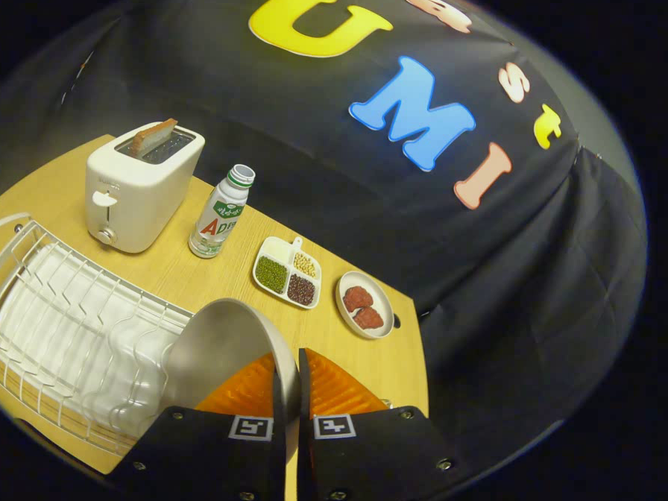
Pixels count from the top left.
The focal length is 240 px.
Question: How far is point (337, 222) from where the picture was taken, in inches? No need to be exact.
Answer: Roughly 31 inches

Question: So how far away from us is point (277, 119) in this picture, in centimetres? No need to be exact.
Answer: Roughly 51 centimetres

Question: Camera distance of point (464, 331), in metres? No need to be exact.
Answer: Roughly 0.92 metres

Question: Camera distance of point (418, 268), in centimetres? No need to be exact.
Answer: Roughly 99 centimetres

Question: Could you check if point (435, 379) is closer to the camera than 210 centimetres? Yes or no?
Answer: Yes

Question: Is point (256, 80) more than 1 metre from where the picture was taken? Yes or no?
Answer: No

